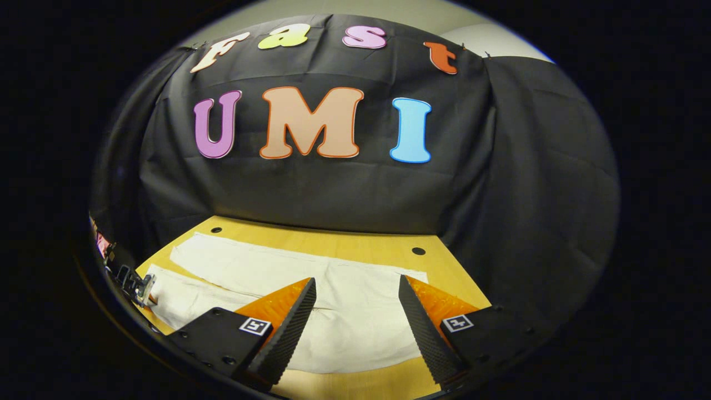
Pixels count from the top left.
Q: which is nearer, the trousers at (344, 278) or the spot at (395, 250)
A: Should be the trousers at (344, 278).
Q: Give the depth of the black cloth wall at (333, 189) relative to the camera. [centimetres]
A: 67.0 centimetres or so.
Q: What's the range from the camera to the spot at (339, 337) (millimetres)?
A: The spot at (339, 337) sits about 262 millimetres away.
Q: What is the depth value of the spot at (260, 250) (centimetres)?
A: The camera is 52.6 centimetres from the spot at (260, 250).
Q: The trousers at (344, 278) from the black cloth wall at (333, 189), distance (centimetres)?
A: Around 36.9 centimetres, point to point.
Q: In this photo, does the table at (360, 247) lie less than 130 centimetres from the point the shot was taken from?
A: yes
